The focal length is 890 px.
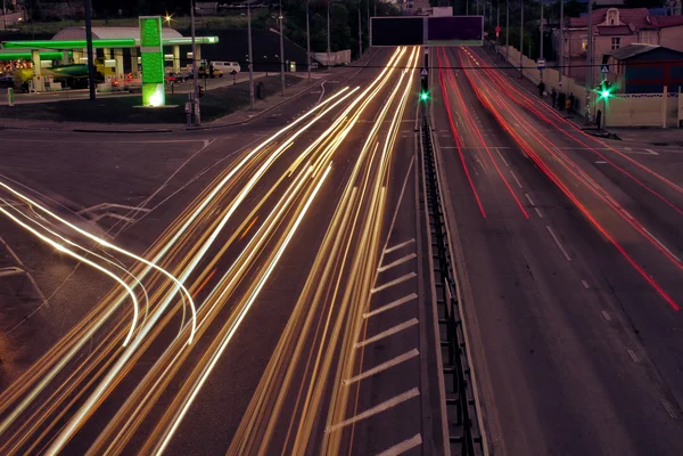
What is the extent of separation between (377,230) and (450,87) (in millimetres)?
52185

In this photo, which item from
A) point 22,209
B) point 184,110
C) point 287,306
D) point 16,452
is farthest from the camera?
point 184,110

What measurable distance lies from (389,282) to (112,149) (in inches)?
1010

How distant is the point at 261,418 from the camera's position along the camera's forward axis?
14.4 meters

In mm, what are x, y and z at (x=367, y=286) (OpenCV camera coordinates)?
(615, 1407, 21438)

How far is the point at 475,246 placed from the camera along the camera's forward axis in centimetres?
2547

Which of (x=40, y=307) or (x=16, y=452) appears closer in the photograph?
(x=16, y=452)

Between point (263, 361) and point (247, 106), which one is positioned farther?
point (247, 106)

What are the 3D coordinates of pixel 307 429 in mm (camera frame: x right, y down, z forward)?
(-525, 3139, 13961)

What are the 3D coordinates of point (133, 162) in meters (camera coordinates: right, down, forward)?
(-9.29, -2.93, 39.97)

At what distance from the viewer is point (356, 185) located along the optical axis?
3453 cm

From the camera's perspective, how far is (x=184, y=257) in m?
24.6

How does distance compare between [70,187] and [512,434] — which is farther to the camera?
[70,187]

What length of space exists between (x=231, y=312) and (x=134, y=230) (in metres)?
9.07

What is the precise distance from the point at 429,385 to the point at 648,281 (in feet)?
29.4

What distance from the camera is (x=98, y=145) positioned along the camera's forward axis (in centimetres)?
4544

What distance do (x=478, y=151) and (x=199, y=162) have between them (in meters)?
13.4

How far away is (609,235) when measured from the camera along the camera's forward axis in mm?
26609

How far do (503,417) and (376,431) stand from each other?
218cm

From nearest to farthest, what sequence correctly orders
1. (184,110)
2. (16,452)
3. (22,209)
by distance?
(16,452)
(22,209)
(184,110)

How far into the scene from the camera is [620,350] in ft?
57.4

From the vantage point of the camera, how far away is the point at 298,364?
16.7 metres

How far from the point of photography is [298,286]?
21.7 metres
